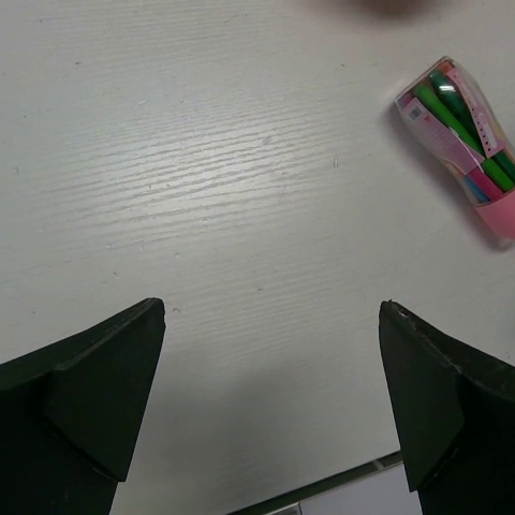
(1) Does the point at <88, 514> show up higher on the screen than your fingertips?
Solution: no
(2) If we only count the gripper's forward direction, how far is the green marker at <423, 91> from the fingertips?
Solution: 16.5cm
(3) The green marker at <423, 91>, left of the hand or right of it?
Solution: right
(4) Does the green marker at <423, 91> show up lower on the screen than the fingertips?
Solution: no
